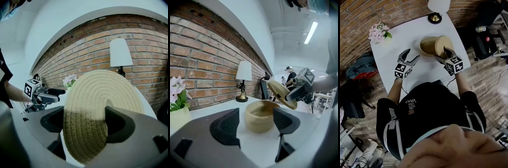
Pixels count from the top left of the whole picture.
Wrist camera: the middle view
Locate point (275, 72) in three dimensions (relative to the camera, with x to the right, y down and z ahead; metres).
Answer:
(1.296, -0.696, 2.852)

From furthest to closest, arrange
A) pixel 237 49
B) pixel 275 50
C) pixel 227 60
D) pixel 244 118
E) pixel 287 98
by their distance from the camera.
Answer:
1. pixel 275 50
2. pixel 237 49
3. pixel 227 60
4. pixel 244 118
5. pixel 287 98

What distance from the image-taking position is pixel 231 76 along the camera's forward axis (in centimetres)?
45.2

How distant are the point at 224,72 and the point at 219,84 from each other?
0.103 metres

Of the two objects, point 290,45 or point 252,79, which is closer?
point 252,79

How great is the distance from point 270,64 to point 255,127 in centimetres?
172.0

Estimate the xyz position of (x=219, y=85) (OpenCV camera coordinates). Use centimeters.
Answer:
(-27.9, 1.2, 35.5)

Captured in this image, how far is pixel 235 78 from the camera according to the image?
0.503m

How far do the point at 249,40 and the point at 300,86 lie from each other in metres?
0.660

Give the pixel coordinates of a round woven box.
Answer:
(260, 115)

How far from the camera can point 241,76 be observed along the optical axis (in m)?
0.419

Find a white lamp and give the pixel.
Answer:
[243, 80]

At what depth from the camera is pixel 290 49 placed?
2.294m

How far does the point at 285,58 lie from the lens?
2475 millimetres

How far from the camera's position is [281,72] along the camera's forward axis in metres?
3.046

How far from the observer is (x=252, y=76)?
82.9cm

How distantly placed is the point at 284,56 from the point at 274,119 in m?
3.476

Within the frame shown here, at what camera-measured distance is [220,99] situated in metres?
0.367

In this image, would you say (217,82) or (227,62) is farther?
(227,62)
